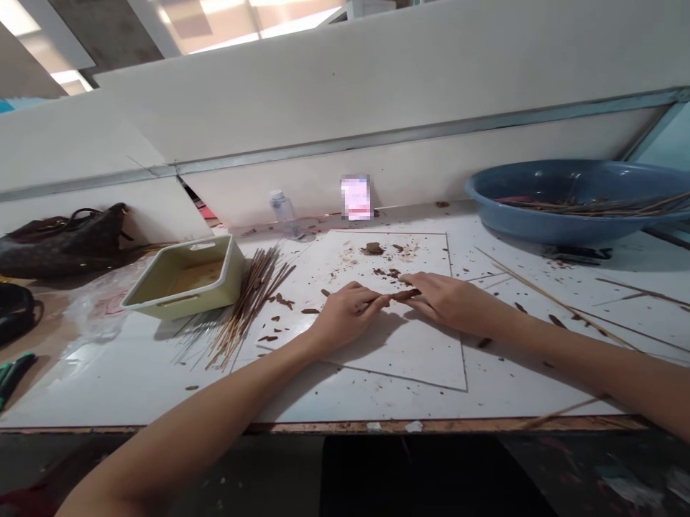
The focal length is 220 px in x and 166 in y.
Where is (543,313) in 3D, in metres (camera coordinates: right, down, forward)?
(0.318, 0.116, 0.368)

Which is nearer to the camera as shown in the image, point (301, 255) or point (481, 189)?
point (301, 255)

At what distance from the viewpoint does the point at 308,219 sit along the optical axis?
796 millimetres

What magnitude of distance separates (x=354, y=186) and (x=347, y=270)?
37.4 cm

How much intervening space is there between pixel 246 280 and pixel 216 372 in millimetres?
251

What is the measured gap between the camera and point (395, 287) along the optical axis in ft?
1.453

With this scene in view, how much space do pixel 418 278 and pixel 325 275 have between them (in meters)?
0.228

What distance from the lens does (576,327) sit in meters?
0.346

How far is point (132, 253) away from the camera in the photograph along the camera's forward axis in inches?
31.06

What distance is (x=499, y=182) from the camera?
2.082 feet

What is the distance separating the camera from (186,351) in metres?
0.392

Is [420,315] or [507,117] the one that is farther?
[507,117]

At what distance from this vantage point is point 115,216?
705 millimetres

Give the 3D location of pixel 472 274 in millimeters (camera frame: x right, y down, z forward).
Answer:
(257, 42, 458)

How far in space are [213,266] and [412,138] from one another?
2.203 ft

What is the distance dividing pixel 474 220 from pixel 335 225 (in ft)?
1.322

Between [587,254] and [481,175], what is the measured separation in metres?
0.356

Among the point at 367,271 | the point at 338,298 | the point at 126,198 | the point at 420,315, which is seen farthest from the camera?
the point at 126,198

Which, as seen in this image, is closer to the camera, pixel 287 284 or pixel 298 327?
pixel 298 327

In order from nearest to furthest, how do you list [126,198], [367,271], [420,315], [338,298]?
[338,298]
[420,315]
[367,271]
[126,198]

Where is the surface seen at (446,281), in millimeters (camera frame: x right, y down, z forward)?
(145, 43, 323)

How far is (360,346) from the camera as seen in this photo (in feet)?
1.130

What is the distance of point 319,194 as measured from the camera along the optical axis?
0.698 metres
